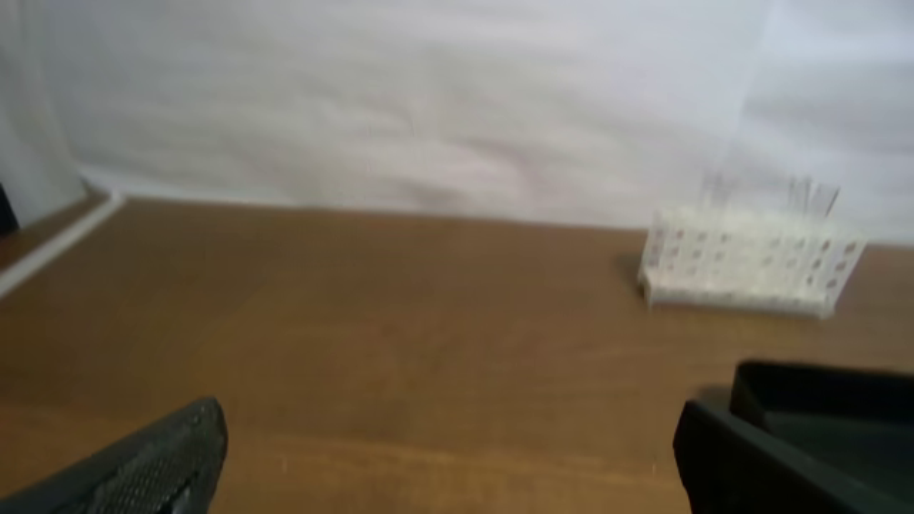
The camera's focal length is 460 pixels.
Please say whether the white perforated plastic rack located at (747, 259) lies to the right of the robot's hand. Yes.
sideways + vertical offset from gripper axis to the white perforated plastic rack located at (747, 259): 27.7 centimeters right, 12.2 centimeters down.
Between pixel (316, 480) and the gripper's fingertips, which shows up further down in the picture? Pixel (316, 480).
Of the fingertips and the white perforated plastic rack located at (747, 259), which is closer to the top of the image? The white perforated plastic rack located at (747, 259).
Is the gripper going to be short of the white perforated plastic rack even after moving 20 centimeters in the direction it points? Yes.
